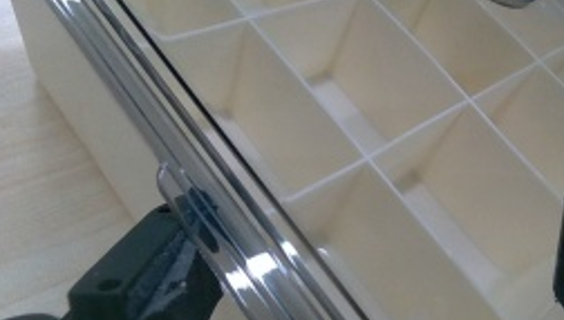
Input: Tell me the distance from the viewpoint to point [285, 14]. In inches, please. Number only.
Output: 7
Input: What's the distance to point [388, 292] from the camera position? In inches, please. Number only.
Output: 6
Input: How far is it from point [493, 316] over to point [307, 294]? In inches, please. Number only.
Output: 3
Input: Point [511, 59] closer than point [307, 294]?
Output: No.
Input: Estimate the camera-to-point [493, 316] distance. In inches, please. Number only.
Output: 5
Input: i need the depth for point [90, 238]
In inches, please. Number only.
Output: 6
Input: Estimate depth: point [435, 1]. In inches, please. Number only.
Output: 9
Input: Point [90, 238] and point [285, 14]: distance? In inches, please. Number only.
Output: 4
